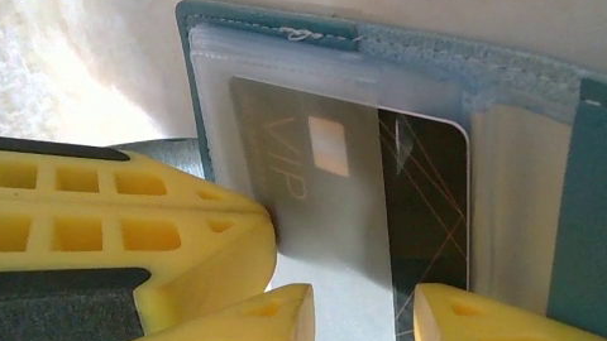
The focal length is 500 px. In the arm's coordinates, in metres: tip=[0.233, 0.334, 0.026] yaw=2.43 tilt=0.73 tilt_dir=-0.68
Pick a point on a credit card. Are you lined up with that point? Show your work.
Credit card: pixel (328, 178)
Going straight down, the gripper lands at: (390, 285)
Gap right in the picture: about -0.016 m
Gap up in the picture: about 0.018 m
Picture right, in the arm's axes = (cos(yaw), sin(yaw)) = (cos(2.43), sin(2.43)) = (-0.757, 0.653)
Picture up, in the arm's axes = (-sin(yaw), cos(yaw)) = (-0.653, -0.757)
Move = gap right * picture right + gap up * picture up = -0.016 * (-0.757, 0.653) + 0.018 * (-0.653, -0.757) = (0.000, -0.024) m
New position = tip + move = (0.233, 0.334) + (0.000, -0.024) = (0.233, 0.310) m
Distance to move = sqrt(0.000^2 + (-0.024)^2) = 0.024 m
Lined up (within 0.02 m)? 0.024 >= 0.02, so no
